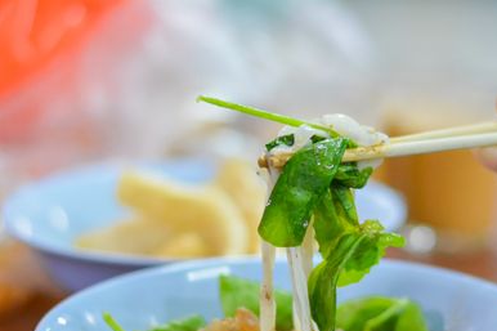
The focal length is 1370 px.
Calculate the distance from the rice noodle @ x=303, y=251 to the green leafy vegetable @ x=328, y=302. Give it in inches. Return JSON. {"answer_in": 0.9}
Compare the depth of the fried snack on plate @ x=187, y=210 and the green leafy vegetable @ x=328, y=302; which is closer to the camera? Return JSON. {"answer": "green leafy vegetable"}
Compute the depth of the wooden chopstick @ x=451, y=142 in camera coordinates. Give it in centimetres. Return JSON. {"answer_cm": 48.7}
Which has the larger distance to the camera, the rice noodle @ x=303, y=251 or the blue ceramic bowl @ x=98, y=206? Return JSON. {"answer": "blue ceramic bowl"}
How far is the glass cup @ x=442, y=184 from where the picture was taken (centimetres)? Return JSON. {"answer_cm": 73.2}
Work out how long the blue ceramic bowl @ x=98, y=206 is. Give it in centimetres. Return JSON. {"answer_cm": 18.8}
